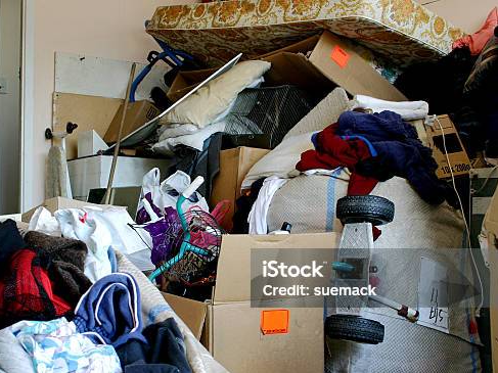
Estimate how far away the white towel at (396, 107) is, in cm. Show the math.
Edges: (349, 104), (428, 112)
Physical span ~ 32.9 cm
Span in the image = sqrt((428 - 349)**2 + (112 - 104)**2) = 79 px
Focal length ~ 570 px
Distance from the camera = focal length * physical span / span in the image = 570 * 32.9 / 79 = 237.4 cm
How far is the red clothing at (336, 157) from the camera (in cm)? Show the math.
Edges: (312, 139), (378, 181)
Physical span ~ 27.6 cm
Span in the image = sqrt((378 - 312)**2 + (181 - 139)**2) = 78 px
Distance from the camera = focal length * physical span / span in the image = 570 * 27.6 / 78 = 201.7 cm
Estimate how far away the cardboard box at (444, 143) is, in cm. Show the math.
Edges: (434, 115), (454, 177)
Physical span ~ 25.7 cm
Span in the image = sqrt((454 - 434)**2 + (177 - 115)**2) = 65 px
Distance from the camera = focal length * physical span / span in the image = 570 * 25.7 / 65 = 225.4 cm
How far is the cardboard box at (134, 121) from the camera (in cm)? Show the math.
Edges: (102, 138), (154, 105)
Physical span ~ 37.8 cm
Span in the image = sqrt((154 - 102)**2 + (138 - 105)**2) = 62 px
Distance from the camera = focal length * physical span / span in the image = 570 * 37.8 / 62 = 347.5 cm
